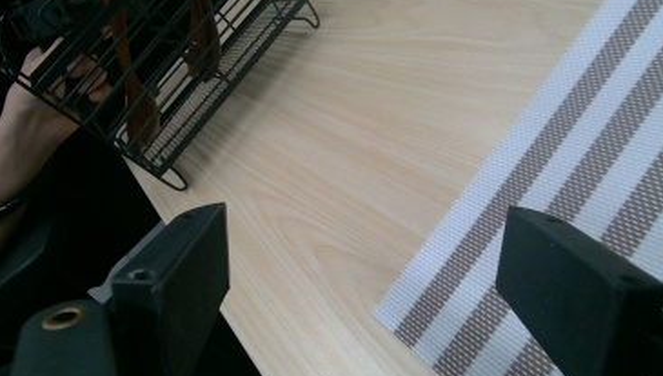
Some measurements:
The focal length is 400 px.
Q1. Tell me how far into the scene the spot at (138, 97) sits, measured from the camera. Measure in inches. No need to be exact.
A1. 13 inches

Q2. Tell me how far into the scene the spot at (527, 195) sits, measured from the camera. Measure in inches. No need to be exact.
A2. 7 inches

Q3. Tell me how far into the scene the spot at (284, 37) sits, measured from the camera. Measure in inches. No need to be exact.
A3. 16 inches

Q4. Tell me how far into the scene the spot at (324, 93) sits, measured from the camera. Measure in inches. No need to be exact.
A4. 12 inches

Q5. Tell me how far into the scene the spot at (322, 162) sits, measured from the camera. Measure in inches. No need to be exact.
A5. 10 inches

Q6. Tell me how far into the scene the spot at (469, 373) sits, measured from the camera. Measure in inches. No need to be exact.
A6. 6 inches

